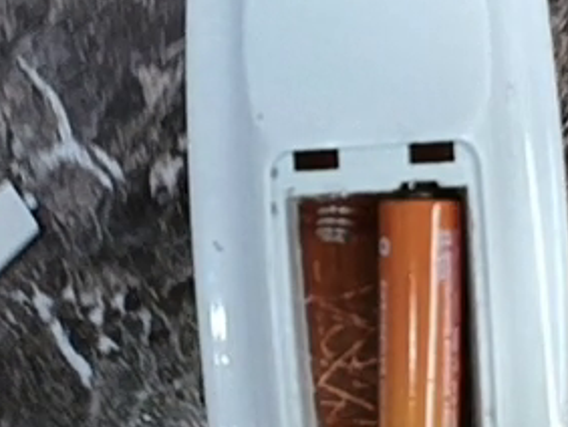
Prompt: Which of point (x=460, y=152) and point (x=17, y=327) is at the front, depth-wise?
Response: point (x=460, y=152)

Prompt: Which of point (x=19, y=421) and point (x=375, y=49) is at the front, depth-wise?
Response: point (x=375, y=49)

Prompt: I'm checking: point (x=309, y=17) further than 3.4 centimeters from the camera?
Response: Yes

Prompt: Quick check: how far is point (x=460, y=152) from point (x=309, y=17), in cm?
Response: 2.5

